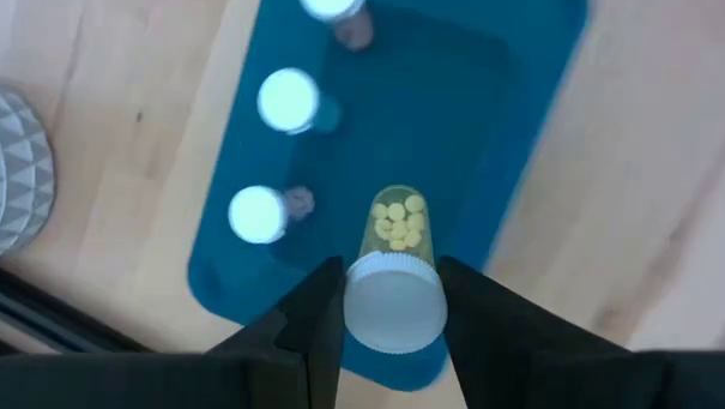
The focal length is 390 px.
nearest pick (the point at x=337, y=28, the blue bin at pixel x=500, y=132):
the point at x=337, y=28
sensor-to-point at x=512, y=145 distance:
8.4 inches
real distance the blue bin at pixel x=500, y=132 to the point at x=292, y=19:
5.3 inches
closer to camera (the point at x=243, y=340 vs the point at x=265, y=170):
the point at x=243, y=340
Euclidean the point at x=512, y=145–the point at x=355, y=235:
4.0 inches
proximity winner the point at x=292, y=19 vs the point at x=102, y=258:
the point at x=292, y=19
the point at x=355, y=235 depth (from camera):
9.2 inches
